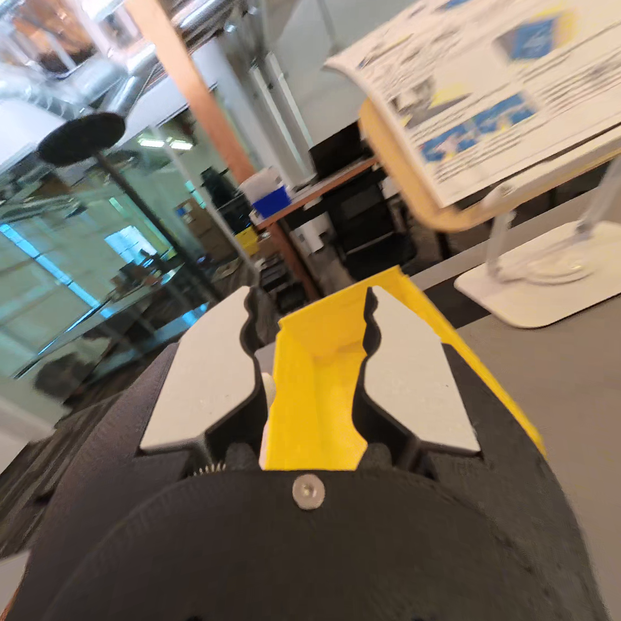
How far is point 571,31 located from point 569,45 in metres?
0.018

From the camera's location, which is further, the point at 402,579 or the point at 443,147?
the point at 443,147

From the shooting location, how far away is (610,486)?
0.673 feet

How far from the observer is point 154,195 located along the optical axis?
3640 mm

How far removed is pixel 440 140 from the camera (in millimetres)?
316

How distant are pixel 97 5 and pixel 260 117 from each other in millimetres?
2310

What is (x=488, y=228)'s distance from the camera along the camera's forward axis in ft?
8.125

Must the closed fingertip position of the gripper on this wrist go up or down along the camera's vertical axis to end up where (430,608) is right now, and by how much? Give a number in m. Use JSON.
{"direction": "down", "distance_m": 0.053}

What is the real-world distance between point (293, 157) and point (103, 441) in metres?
4.374

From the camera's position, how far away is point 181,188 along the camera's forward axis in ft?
11.882

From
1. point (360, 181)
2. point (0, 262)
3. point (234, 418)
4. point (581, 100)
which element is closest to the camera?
point (234, 418)

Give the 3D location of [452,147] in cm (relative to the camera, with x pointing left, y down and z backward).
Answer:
(-16.9, -19.4, -31.1)

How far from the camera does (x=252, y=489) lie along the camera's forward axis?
49mm

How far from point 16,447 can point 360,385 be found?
18.442 ft

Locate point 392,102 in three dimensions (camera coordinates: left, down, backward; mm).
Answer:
(-107, -272, -340)

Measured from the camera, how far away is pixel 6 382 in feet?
11.531

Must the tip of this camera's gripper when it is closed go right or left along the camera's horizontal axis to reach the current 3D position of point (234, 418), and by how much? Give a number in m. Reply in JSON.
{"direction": "left", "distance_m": 0.020}

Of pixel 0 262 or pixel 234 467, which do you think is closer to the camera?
pixel 234 467

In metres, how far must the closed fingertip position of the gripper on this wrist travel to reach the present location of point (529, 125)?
0.347

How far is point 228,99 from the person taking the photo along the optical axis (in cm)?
306.9

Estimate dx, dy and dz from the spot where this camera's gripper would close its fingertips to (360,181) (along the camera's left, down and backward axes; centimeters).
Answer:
(-28.3, -72.2, -133.5)

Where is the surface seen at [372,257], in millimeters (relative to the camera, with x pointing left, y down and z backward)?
(-464, -398, -1962)

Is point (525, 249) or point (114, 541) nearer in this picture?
point (114, 541)

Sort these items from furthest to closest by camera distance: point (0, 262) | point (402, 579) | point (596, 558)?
1. point (0, 262)
2. point (596, 558)
3. point (402, 579)

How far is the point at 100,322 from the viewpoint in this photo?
3.597 metres

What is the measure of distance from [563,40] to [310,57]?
4.326 metres

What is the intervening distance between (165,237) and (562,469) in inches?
67.91
